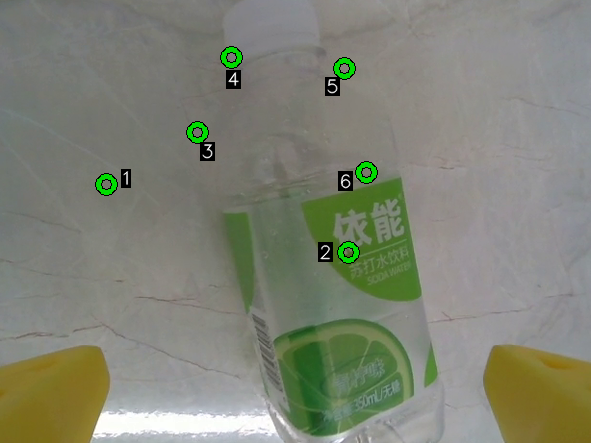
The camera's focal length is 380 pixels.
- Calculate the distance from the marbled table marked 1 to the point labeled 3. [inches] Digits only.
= 1.6
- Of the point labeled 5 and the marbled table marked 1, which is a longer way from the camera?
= point labeled 5
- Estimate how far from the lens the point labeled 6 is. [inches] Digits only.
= 4.6
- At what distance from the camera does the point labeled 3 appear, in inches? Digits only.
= 5.9
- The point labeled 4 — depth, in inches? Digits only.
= 5.0
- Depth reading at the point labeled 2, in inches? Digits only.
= 4.4
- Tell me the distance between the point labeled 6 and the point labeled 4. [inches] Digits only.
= 2.4
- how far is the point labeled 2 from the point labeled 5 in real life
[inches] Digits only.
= 3.9
